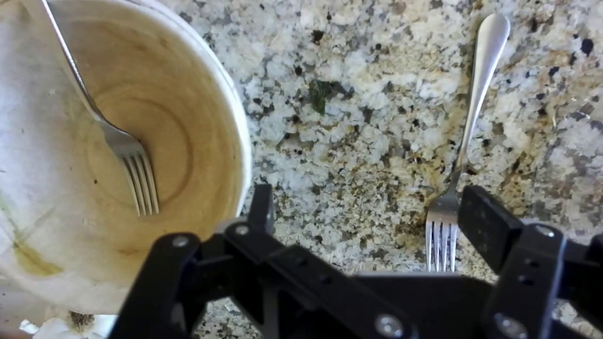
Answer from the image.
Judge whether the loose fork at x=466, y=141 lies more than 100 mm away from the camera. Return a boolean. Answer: True
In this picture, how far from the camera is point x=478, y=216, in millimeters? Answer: 143 mm
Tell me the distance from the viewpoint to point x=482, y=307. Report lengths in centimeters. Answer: 8.4 cm
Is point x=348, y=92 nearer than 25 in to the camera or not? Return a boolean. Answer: True
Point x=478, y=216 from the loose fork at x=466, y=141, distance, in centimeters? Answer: 15.3 cm
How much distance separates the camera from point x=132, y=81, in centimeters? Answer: 26.2 cm
